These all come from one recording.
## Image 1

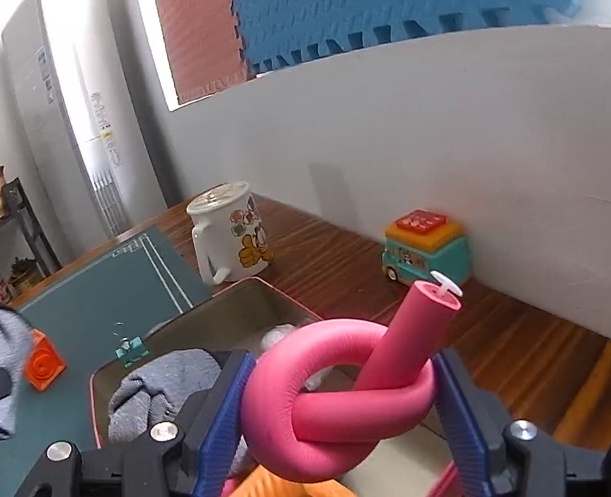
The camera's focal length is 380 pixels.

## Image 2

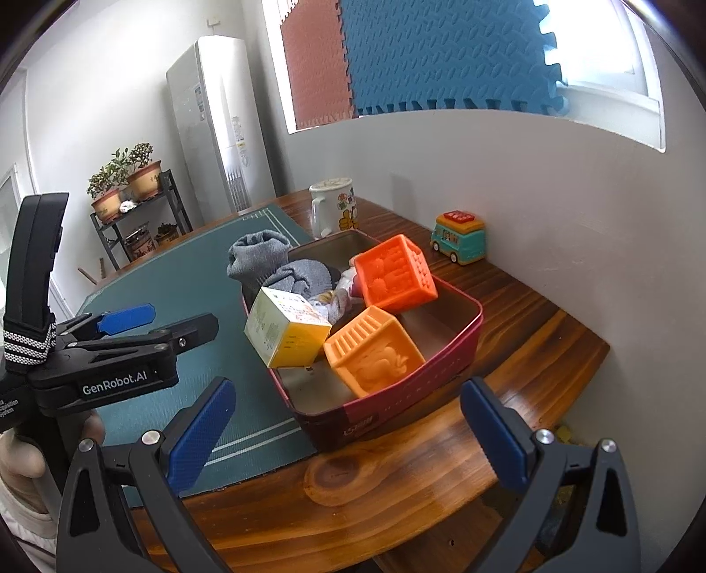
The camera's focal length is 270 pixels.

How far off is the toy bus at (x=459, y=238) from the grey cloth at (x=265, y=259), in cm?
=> 26.4cm
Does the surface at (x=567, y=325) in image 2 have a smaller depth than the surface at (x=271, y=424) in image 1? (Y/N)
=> N
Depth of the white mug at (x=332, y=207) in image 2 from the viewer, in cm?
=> 47.4cm
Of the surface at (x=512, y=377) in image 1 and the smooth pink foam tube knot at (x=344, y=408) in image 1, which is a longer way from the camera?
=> the surface at (x=512, y=377) in image 1
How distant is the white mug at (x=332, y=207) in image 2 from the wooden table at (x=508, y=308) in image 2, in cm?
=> 34.0cm
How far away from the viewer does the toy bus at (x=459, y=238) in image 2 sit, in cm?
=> 35.7cm
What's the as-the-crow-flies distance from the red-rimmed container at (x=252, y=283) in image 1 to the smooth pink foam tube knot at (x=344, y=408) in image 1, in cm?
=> 24.5cm
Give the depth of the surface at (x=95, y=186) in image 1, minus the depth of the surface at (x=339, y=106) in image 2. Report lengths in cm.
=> 63.1cm
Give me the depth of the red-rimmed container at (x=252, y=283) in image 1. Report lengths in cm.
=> 33.5cm
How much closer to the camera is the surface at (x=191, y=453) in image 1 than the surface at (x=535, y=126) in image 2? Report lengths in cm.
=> 12.9cm
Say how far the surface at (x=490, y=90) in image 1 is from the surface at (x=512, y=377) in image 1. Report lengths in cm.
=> 20.9cm
